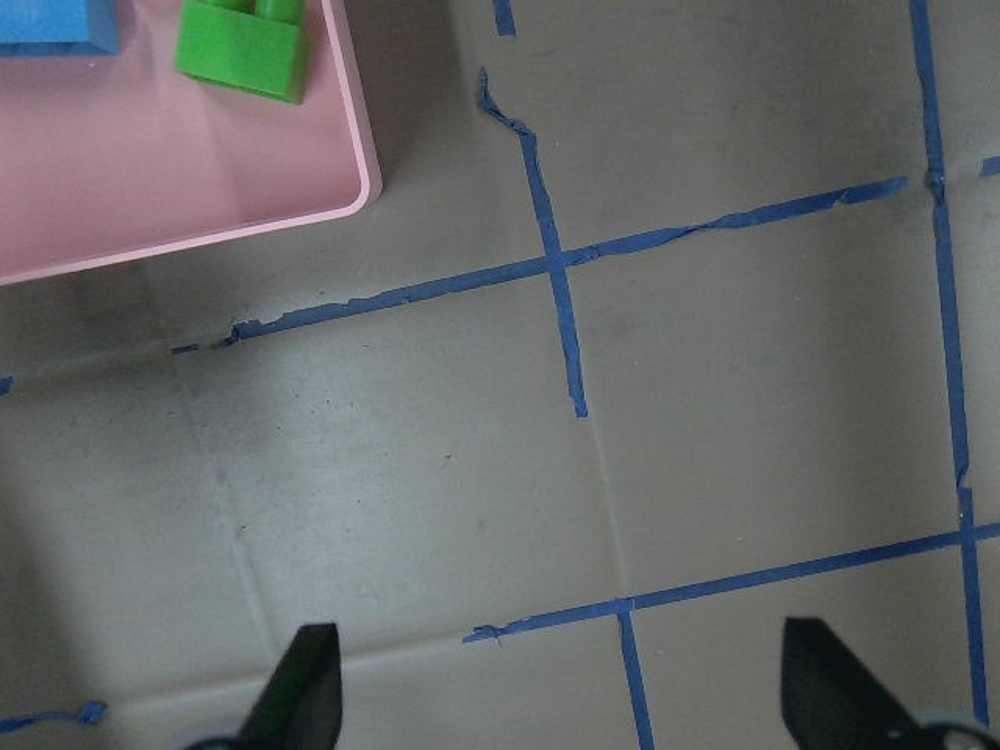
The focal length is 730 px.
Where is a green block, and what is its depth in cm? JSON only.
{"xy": [242, 49], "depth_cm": 38.8}
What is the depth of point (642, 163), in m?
0.434
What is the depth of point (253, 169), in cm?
43.3
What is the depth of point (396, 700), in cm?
51.0
